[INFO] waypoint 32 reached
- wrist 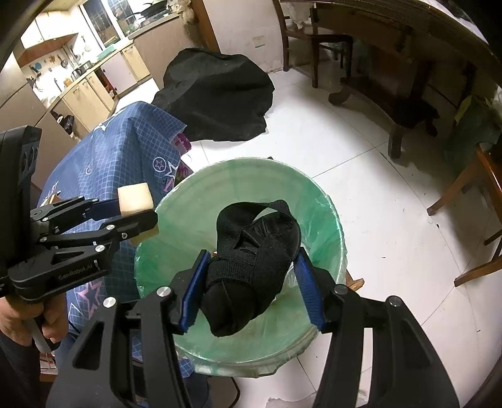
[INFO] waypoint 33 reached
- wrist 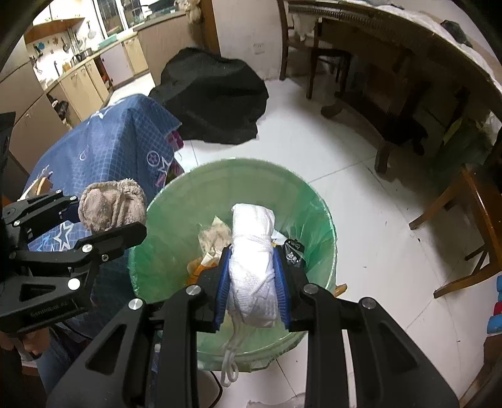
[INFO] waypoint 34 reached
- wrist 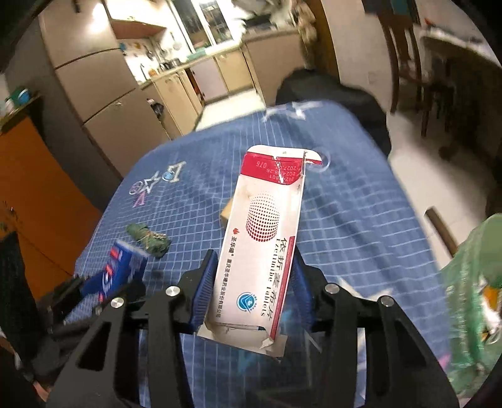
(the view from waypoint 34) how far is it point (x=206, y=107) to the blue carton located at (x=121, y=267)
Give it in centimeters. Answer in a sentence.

The actual distance between point (x=206, y=107) and the blue carton located at (x=121, y=267) is close to 308.2 centimeters.

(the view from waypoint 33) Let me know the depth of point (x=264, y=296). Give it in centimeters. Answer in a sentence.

Point (x=264, y=296) lies at roughly 9.6 centimeters from the camera.

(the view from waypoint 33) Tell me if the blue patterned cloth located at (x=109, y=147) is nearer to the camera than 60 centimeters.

yes

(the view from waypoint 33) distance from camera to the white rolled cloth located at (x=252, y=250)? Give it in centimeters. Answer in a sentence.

In camera coordinates, the white rolled cloth located at (x=252, y=250) has a depth of 11.2 centimeters.

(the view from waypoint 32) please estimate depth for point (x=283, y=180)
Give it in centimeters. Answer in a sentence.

The distance from the camera to point (x=283, y=180) is 25.1 centimeters.

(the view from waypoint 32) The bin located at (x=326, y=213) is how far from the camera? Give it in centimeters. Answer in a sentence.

In camera coordinates, the bin located at (x=326, y=213) has a depth of 19.7 centimeters.

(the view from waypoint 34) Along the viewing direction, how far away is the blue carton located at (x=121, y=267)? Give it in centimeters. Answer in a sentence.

The camera depth at the blue carton located at (x=121, y=267) is 12.7 centimeters.

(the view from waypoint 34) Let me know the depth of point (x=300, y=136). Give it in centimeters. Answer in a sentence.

Point (x=300, y=136) appears at a camera distance of 29.4 centimeters.

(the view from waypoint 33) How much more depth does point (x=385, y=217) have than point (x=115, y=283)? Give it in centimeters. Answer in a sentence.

Taking point (x=115, y=283) as the reference, point (x=385, y=217) is farther away by 51.9 centimeters.

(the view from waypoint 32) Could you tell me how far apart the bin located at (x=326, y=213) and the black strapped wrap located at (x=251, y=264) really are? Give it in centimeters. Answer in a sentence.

As the crow flies, the bin located at (x=326, y=213) to the black strapped wrap located at (x=251, y=264) is 13.0 centimeters.

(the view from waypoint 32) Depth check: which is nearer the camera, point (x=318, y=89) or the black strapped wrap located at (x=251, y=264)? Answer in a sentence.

Point (x=318, y=89) and the black strapped wrap located at (x=251, y=264) differ in depth, and the closer of them is the black strapped wrap located at (x=251, y=264).

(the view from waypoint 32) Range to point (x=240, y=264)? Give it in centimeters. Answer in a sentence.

The camera is separated from point (x=240, y=264) by 9.6 centimeters.

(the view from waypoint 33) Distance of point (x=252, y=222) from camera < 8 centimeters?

no

